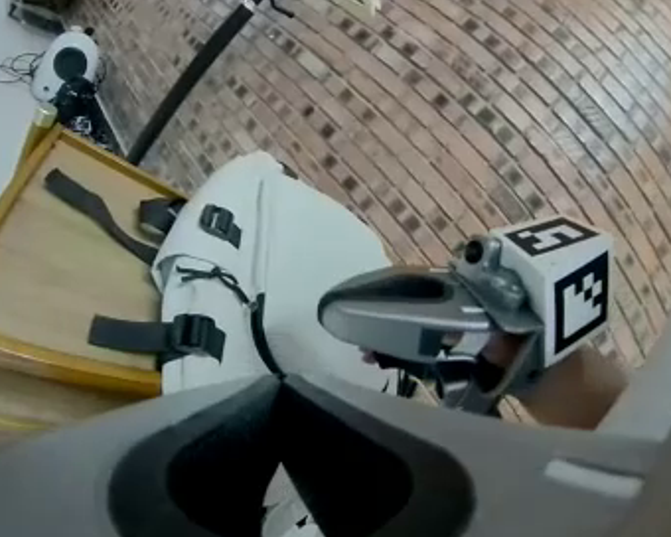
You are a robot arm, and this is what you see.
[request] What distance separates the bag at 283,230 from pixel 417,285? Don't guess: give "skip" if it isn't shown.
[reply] 171 millimeters.
